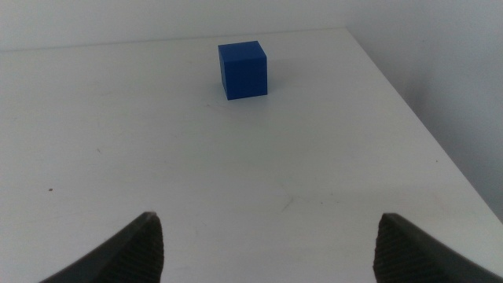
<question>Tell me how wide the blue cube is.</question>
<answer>56 mm</answer>
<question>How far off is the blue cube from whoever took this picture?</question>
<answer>418 mm</answer>
